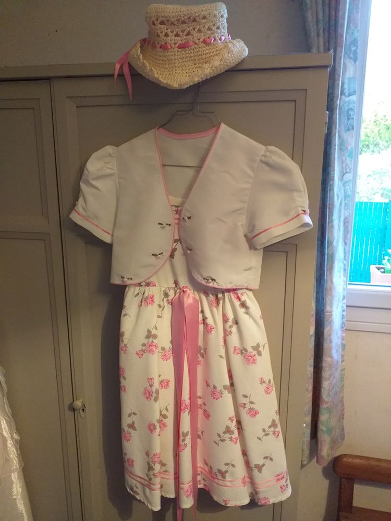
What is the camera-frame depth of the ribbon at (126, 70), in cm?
94.0
